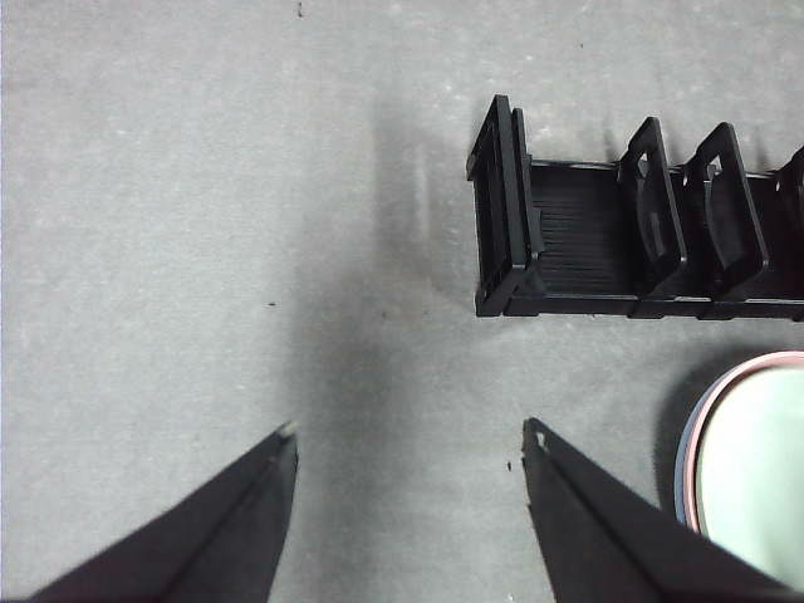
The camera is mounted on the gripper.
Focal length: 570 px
To grasp the black dish rack at (x=602, y=239), the jaws have to slide right.
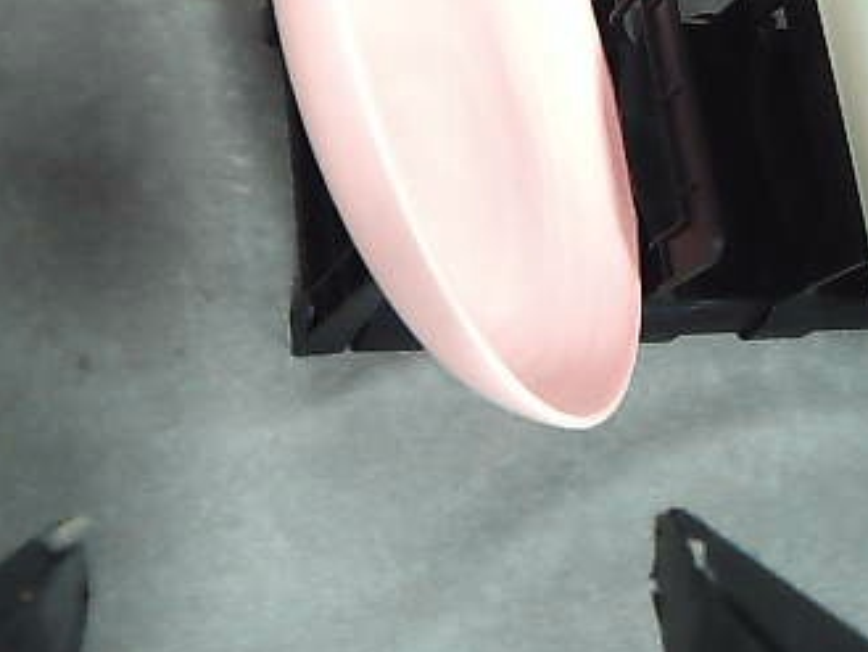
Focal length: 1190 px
To grasp the pink plate at (x=447, y=56), the jaws have to slide right.
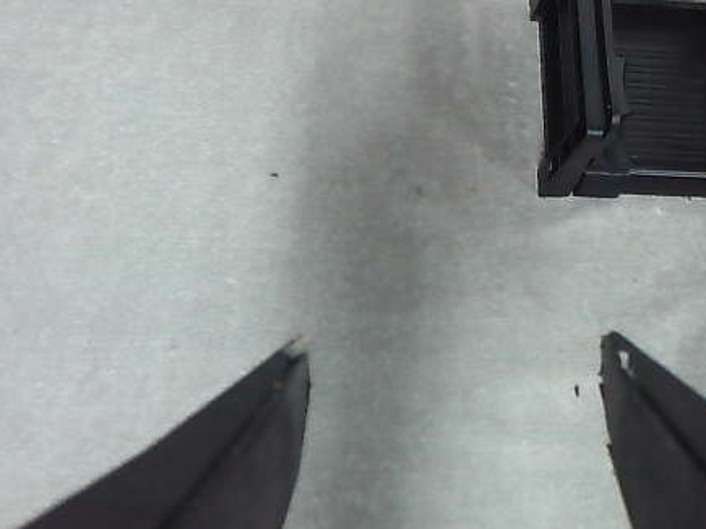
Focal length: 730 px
To grasp the rack at (x=688, y=101), the jaws have to slide right.
